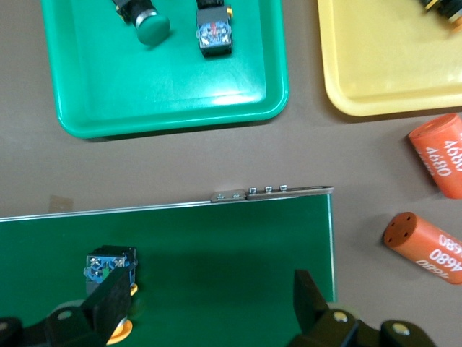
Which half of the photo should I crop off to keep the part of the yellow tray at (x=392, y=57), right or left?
left

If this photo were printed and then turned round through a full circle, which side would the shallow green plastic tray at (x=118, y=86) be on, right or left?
left

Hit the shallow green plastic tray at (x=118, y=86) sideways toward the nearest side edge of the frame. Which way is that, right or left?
left

